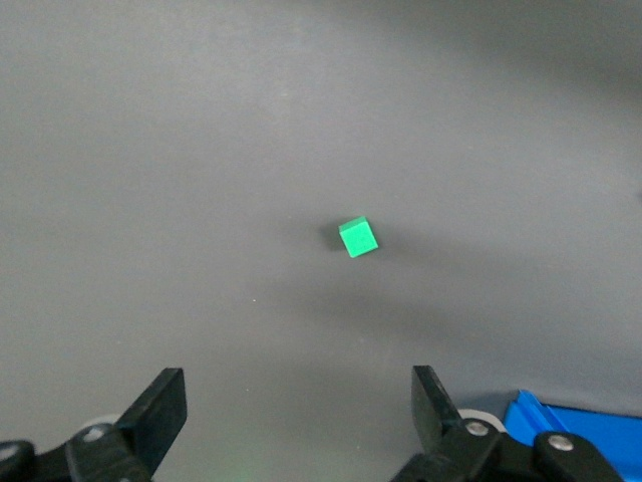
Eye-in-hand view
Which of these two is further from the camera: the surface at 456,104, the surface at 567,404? surface at 567,404
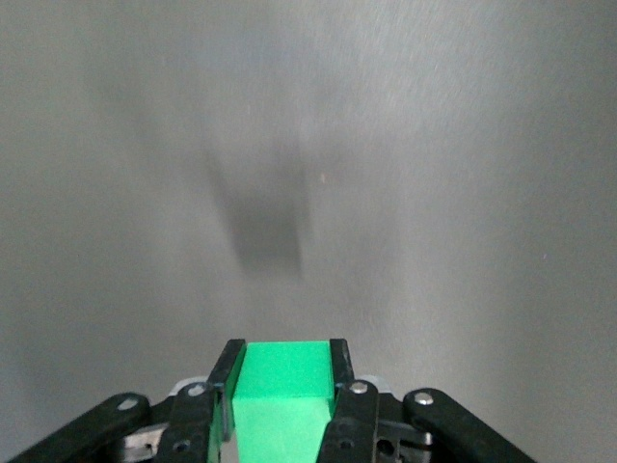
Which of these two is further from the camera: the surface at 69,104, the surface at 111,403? surface at 69,104
